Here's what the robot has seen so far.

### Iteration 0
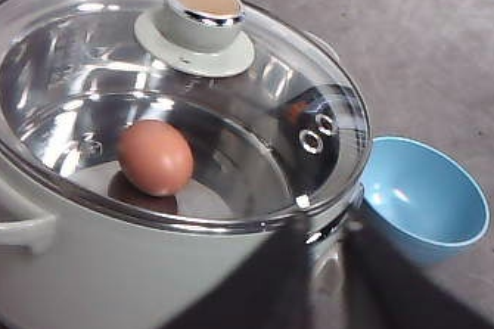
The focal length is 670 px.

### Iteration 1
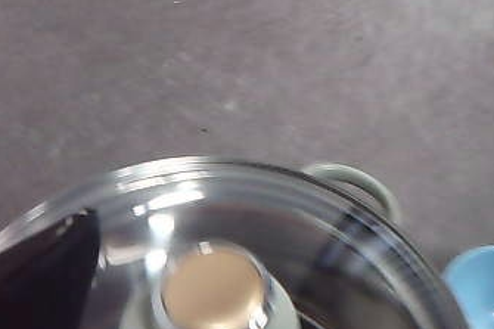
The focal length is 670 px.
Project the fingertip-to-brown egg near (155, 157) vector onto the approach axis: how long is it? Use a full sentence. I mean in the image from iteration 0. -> Along the tool axis, the brown egg near (155, 157) sits beyond the tool tip by 27.0 centimetres.
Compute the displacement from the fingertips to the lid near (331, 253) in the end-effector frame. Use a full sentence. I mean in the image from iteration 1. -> To touch the lid near (331, 253), the robot must shift its gripper 0.3 centimetres right, 14.3 centimetres down and 20.2 centimetres forward.
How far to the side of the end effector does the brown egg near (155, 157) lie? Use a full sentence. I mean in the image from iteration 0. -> Measured left/right from the fingertips, the brown egg near (155, 157) sits 10.9 centimetres left.
